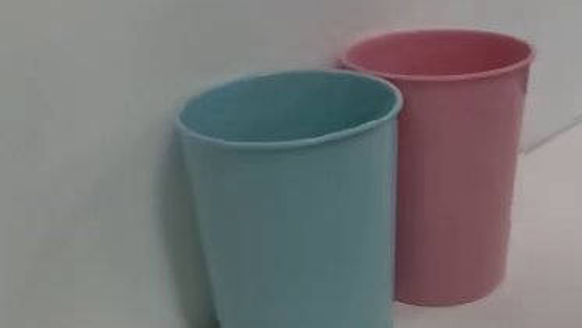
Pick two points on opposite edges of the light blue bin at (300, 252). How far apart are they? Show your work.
Real size ≈ 14.7 cm
Opposite edges: (200, 236), (393, 236)
Size in the image = 393 - 200 = 193 px
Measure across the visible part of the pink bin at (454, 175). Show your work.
Real size ≈ 26.9 cm
Opposite edges: (435, 30), (435, 306)
Size in the image = 306 - 30 = 276 px
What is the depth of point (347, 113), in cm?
50.2
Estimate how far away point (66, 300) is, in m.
0.473
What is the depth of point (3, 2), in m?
0.377
